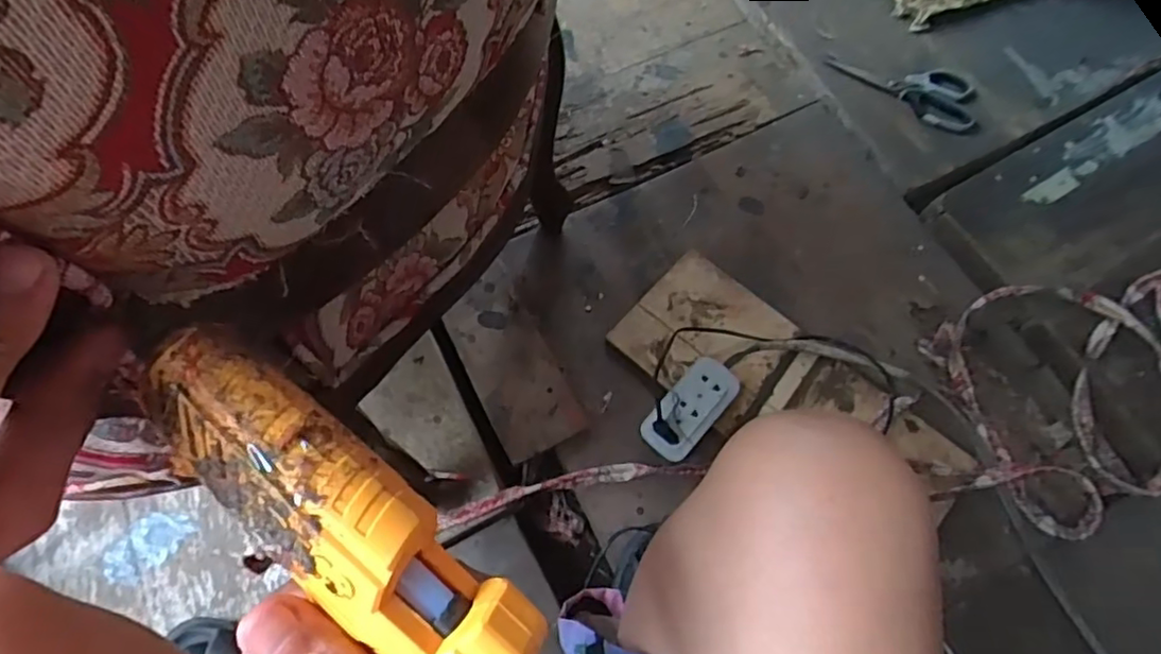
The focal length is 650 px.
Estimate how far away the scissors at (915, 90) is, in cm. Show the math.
Opposite edges: (824, 60), (971, 116)
Actual span across the view ≈ 22.7 cm
Apparent span = √((971 − 824)² + (116 − 60)²) = 157 px
Distance = focal length × actual span ÷ apparent span = 650 × 22.7 ÷ 157 = 94.0 cm
